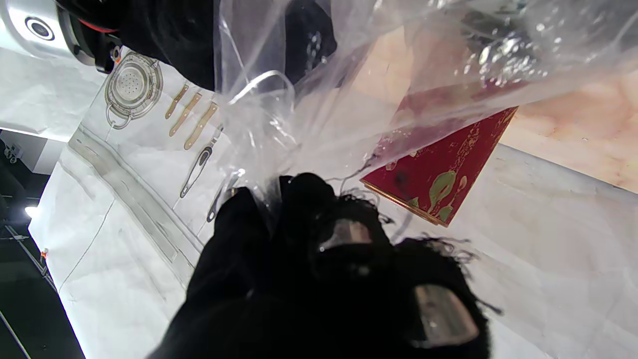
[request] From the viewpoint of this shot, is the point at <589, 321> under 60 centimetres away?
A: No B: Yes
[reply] B: Yes
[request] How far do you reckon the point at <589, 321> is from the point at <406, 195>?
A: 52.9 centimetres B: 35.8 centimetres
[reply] B: 35.8 centimetres
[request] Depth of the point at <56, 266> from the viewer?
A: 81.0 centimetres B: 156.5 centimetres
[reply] A: 81.0 centimetres
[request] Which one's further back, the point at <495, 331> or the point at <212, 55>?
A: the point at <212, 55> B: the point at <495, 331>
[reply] B: the point at <495, 331>
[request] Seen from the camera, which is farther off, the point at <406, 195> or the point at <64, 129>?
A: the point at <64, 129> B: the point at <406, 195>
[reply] A: the point at <64, 129>
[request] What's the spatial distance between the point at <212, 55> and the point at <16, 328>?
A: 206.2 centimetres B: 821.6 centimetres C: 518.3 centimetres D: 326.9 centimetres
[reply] D: 326.9 centimetres
